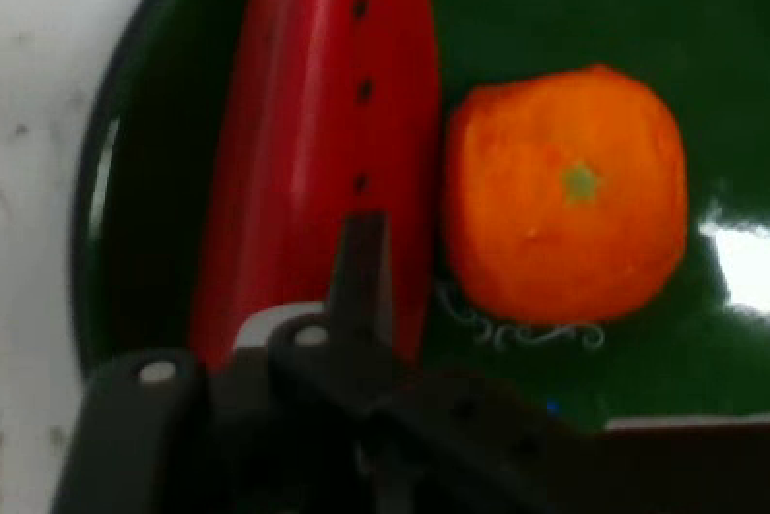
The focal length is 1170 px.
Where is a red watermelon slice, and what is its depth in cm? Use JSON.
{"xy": [320, 156], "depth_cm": 21.2}
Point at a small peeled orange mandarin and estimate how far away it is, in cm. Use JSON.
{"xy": [567, 192], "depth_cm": 23.7}
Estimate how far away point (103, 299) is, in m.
0.25
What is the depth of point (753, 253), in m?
0.28
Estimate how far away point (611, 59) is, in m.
0.28
